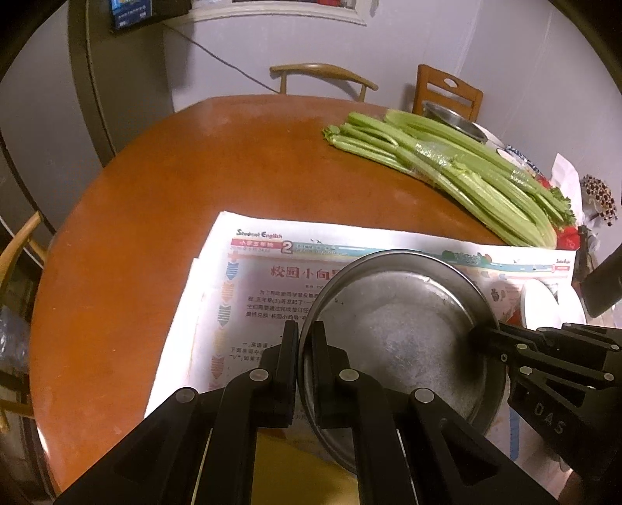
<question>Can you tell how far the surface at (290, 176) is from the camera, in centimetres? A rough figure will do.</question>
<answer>It's roughly 27 centimetres from the lens.</answer>
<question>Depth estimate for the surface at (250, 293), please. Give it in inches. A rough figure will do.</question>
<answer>I'd estimate 7 inches.</answer>
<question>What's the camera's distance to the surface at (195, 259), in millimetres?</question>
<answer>195 millimetres from the camera.</answer>
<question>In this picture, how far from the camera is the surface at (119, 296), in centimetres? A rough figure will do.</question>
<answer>The surface at (119, 296) sits about 16 centimetres away.</answer>
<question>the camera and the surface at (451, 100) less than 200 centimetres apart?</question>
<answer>Yep</answer>
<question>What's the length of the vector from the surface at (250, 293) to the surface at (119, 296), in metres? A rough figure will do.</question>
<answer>Estimated: 0.12 metres.</answer>
